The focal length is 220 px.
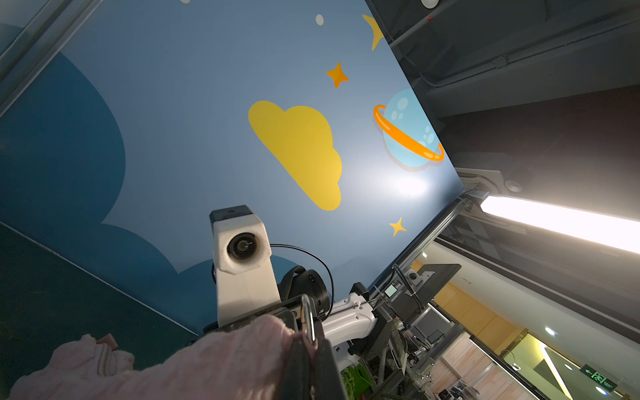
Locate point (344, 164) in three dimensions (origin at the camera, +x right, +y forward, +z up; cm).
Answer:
(8.5, 65.7, 14.4)

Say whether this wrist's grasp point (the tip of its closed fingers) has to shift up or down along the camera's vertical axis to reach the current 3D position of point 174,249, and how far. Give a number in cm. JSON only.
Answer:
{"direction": "down", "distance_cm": 2.8}

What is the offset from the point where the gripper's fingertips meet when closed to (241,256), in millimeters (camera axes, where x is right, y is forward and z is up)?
(-52, 61, 25)

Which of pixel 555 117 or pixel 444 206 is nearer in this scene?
pixel 444 206

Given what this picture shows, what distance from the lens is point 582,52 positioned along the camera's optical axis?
4.074 ft

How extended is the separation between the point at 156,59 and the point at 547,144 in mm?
2489

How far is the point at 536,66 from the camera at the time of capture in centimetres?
141.8

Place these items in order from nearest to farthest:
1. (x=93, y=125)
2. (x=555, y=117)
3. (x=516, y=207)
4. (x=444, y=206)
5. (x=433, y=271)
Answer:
(x=93, y=125) < (x=516, y=207) < (x=433, y=271) < (x=444, y=206) < (x=555, y=117)

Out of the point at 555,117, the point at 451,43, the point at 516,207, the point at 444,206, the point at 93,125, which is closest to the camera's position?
the point at 93,125

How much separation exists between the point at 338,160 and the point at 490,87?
71.65 inches

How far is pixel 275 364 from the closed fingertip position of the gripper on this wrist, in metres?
0.022

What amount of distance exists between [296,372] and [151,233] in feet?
2.131

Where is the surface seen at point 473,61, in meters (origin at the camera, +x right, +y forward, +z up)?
(1.299, 1.840, 1.199)

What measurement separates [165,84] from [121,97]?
0.302ft

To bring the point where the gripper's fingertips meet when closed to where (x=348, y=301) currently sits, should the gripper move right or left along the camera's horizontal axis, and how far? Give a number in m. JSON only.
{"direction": "right", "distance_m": 0.063}

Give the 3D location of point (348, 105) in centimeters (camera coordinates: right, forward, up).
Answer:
(9.0, 61.2, 28.7)

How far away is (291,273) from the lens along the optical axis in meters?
0.301

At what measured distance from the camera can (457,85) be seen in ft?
6.243

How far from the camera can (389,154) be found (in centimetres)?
68.2

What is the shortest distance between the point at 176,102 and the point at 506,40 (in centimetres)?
220.2

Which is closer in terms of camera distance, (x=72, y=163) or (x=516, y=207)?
(x=72, y=163)

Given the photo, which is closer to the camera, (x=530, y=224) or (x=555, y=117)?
(x=530, y=224)

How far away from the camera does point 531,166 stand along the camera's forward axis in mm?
1809

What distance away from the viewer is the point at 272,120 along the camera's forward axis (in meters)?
0.576

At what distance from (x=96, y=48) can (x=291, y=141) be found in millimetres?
427

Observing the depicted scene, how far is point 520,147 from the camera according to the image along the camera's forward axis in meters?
1.886

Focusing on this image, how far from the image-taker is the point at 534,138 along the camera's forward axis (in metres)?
1.806
